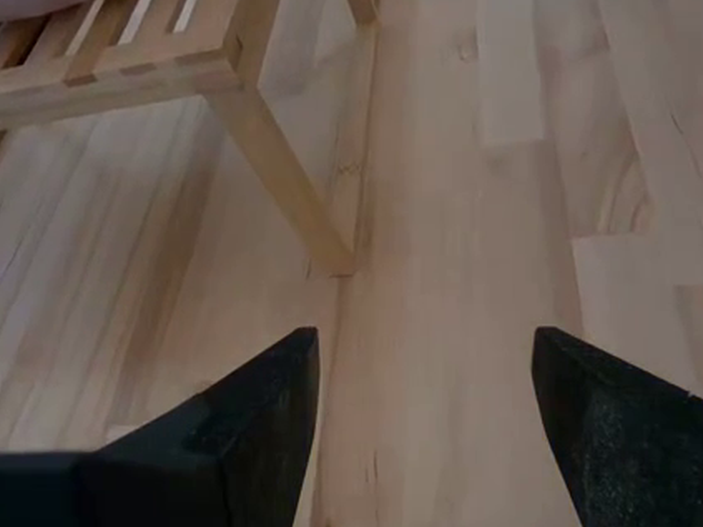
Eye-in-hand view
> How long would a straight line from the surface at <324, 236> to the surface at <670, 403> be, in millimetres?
250 mm.
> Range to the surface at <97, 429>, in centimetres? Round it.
34 cm.
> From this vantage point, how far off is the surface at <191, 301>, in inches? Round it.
15 in.
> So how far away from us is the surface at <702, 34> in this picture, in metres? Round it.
0.36 m.
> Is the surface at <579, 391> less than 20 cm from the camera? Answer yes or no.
Yes.
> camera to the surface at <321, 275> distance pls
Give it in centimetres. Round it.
35 cm.
